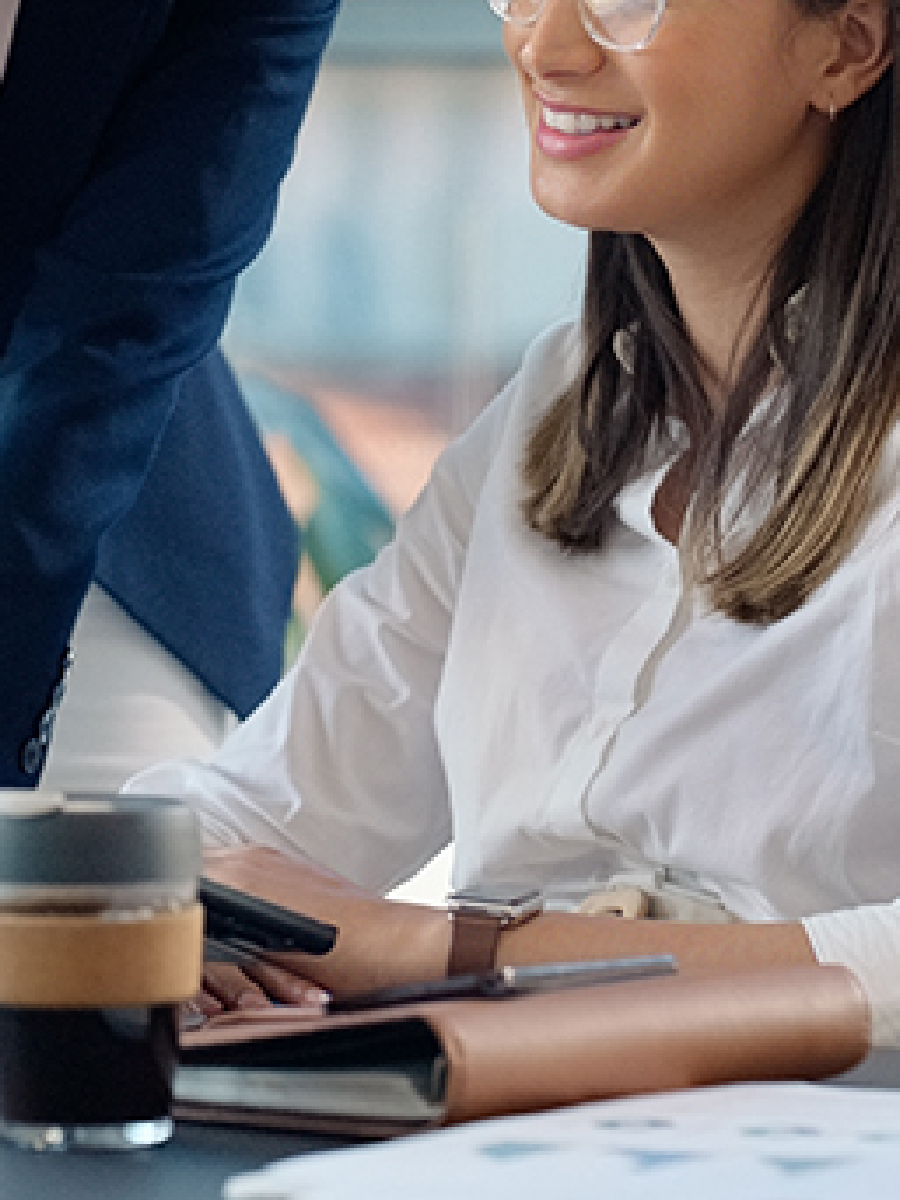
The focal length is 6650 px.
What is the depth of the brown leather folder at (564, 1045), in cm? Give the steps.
Edges: (174, 1089), (870, 1027)
Physical span parallel to the image plane ≈ 25.0 cm
Span in the image = √((870 − 174)² + (1089 − 1027)²) = 699 px
Distance = focal length × physical span / span in the image = 6650 × 25.0 / 699 = 237.8 cm
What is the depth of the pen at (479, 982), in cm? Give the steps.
Edges: (327, 1009), (673, 958)
Physical span parallel to the image plane ≈ 12.9 cm
Span in the image = √((673 − 327)² + (1009 − 958)²) = 350 px
Distance = focal length × physical span / span in the image = 6650 × 12.9 / 350 = 245.1 cm
